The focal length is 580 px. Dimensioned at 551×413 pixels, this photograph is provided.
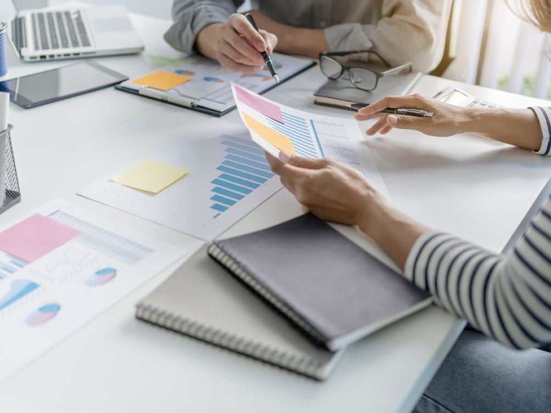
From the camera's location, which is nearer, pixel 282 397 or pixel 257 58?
pixel 282 397

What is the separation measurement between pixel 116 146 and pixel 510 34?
1663 millimetres

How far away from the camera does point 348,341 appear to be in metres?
0.61

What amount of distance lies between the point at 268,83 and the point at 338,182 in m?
0.55

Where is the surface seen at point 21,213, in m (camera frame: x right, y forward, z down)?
(-0.38, 0.87, 0.01)

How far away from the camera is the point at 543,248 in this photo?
0.59 meters

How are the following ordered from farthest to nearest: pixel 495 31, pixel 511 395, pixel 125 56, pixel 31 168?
pixel 495 31, pixel 125 56, pixel 31 168, pixel 511 395

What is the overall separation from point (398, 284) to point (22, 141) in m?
0.75

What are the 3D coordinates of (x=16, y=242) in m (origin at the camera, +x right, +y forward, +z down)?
(-0.36, 0.80, 0.05)

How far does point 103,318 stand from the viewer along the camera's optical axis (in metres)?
0.68

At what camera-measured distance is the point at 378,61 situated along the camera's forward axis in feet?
4.57

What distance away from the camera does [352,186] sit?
808 millimetres

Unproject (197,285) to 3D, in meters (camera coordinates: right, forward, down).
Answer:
(-0.09, 0.70, 0.09)

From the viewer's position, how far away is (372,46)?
1380 mm

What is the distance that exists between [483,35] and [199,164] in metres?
1.62

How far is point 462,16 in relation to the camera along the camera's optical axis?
2.13 m

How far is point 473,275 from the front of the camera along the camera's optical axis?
2.14 feet

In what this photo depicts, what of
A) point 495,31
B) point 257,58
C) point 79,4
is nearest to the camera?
point 257,58

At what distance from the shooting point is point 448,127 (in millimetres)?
1049

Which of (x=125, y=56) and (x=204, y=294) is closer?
(x=204, y=294)

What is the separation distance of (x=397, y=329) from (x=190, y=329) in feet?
0.76

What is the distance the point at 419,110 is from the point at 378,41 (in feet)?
1.26

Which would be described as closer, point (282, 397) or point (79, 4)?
point (282, 397)
